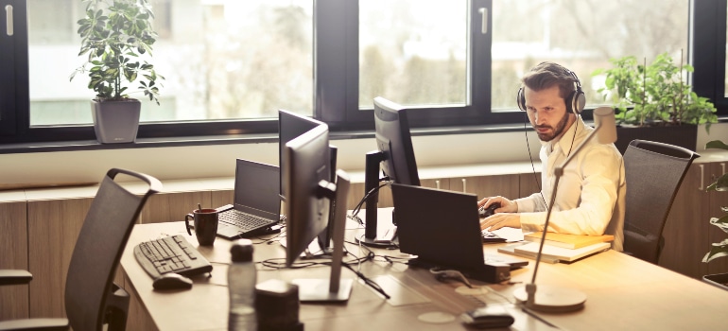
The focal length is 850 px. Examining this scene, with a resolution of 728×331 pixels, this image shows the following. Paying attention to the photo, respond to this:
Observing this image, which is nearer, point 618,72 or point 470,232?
point 470,232

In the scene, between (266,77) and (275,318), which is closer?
(275,318)

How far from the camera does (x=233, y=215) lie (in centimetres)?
305

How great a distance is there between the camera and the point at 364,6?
166 inches

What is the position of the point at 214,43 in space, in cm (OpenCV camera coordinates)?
(-69, -56, 394)

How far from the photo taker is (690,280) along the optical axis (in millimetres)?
2297

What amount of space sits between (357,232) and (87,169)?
139 cm

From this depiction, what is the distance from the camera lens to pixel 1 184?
11.2 feet

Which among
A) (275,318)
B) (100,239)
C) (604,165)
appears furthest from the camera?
(604,165)

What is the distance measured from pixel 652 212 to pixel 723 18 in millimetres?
2430

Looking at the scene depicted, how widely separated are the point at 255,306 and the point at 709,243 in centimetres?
313

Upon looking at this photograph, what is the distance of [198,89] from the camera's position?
156 inches

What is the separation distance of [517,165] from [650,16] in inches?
50.9

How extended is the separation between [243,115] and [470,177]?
3.65 feet

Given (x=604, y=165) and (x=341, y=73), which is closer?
(x=604, y=165)

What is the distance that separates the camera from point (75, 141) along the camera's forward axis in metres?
3.79

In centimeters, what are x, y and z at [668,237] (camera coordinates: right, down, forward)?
(149, 35, 417)

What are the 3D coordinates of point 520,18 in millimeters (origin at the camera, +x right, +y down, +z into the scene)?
(824, -774, 4500)

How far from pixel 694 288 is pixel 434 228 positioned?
0.69m

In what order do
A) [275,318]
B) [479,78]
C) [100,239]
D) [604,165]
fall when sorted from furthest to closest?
[479,78], [604,165], [100,239], [275,318]

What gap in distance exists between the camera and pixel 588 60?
4.66m

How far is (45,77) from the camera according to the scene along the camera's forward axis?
373cm

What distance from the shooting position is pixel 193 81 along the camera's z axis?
3941mm
